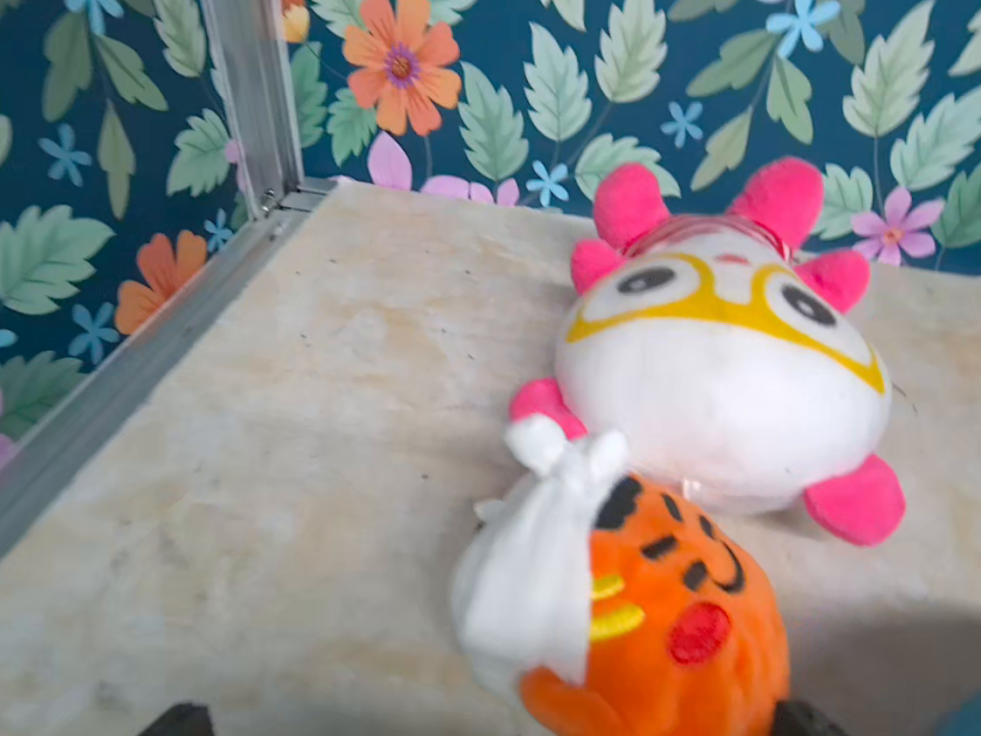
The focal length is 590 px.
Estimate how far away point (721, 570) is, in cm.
15.3
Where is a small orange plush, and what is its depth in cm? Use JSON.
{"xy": [688, 660], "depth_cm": 13.9}
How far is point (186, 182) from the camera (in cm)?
40.0
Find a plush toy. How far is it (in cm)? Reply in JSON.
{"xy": [711, 354], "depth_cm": 19.3}
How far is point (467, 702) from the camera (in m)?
0.184
